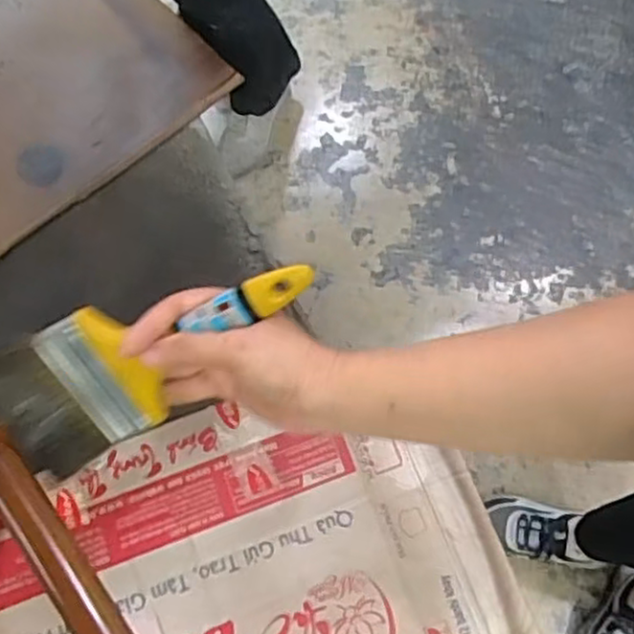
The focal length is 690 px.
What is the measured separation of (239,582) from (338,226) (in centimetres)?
79.6

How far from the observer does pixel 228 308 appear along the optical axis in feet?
1.421

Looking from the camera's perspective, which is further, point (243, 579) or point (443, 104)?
point (443, 104)

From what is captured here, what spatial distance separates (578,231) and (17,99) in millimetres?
1054

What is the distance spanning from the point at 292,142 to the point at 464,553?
0.945 m

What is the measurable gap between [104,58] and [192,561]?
29.00 inches

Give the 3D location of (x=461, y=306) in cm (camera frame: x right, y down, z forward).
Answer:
(28.4, -2.0, 135.7)

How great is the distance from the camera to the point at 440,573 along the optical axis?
0.849 metres

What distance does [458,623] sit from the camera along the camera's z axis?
83.0 cm

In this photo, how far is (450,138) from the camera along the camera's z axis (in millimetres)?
1470

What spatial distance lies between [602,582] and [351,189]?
883 mm

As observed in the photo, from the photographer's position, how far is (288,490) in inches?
34.26

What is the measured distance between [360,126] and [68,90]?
2.150ft

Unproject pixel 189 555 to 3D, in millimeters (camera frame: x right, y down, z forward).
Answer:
(-158, 295, 850)

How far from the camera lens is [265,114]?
4.726ft

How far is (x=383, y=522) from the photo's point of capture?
0.864 m

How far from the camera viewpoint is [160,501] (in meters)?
0.868

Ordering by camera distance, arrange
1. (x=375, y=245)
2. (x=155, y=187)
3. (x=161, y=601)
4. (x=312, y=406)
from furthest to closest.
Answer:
(x=375, y=245) → (x=155, y=187) → (x=161, y=601) → (x=312, y=406)

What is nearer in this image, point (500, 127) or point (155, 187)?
point (155, 187)

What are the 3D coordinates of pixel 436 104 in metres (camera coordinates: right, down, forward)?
(0.259, -0.462, 1.497)

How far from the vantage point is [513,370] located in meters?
0.393

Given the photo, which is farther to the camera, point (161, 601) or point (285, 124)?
point (285, 124)

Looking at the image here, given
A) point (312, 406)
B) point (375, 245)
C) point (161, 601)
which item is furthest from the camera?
point (375, 245)
